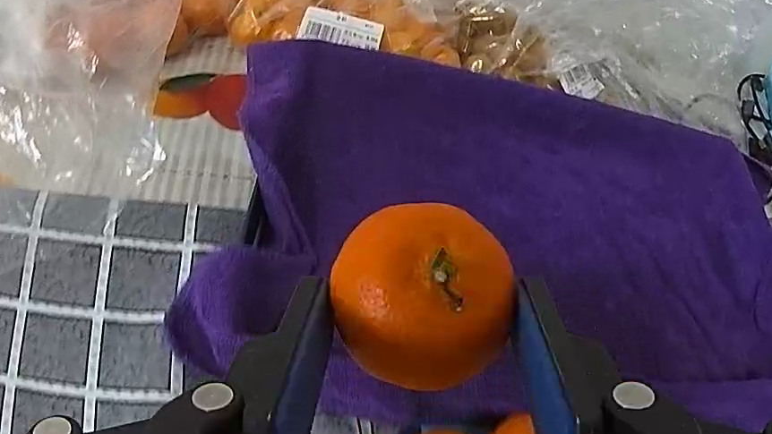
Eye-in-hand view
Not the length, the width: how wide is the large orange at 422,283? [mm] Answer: Something like 38 mm.
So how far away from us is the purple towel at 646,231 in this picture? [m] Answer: Around 0.339 m.
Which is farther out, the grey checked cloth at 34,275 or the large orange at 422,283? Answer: The grey checked cloth, it's more distant.
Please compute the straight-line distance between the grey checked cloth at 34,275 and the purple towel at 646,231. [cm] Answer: Roughly 35.9 cm in a straight line.
